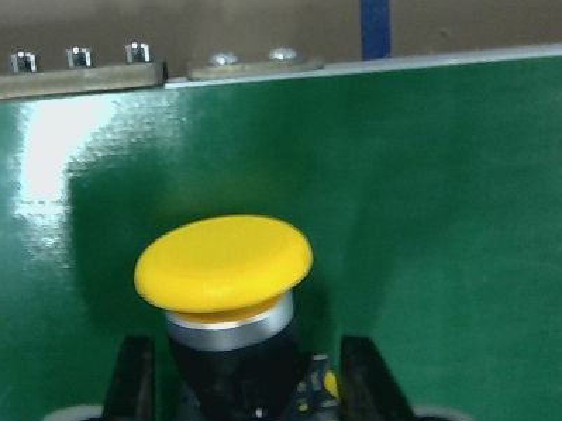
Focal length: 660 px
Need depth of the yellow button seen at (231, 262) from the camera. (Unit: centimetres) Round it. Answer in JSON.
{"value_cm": 15}
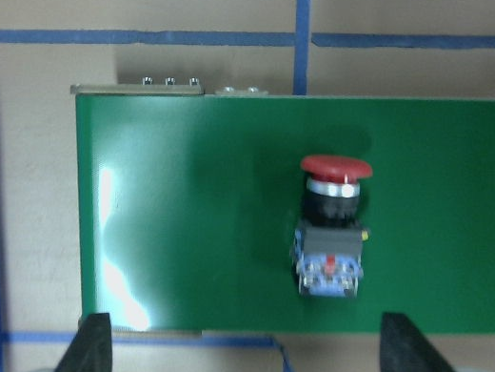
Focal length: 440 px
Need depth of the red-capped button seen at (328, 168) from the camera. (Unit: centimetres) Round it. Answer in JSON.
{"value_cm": 26}
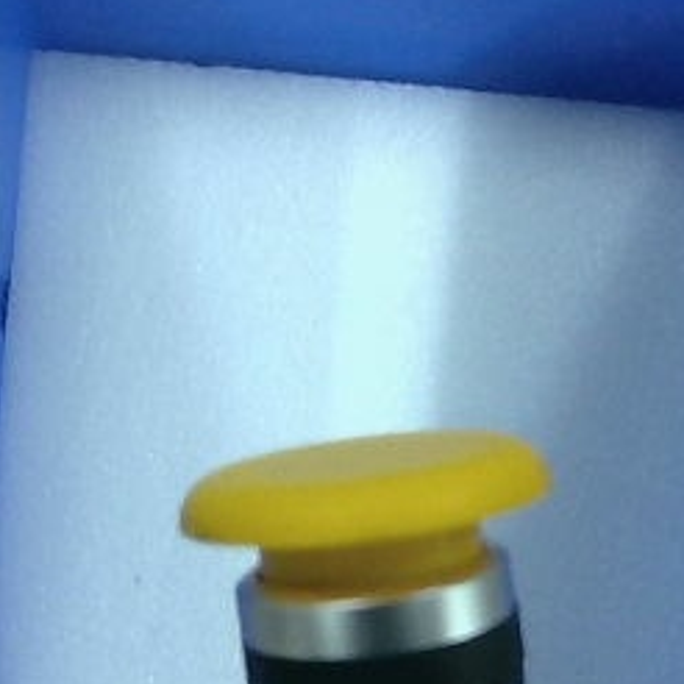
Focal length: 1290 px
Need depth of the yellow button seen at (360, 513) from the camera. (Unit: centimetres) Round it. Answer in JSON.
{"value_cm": 13}
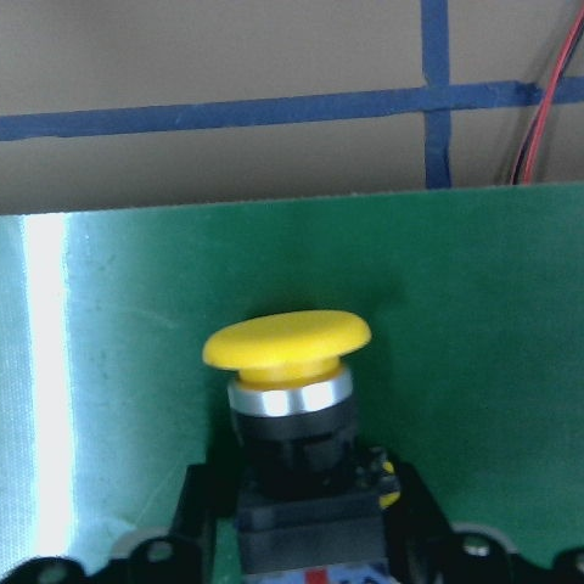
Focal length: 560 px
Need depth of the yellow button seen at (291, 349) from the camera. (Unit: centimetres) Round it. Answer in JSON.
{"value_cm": 13}
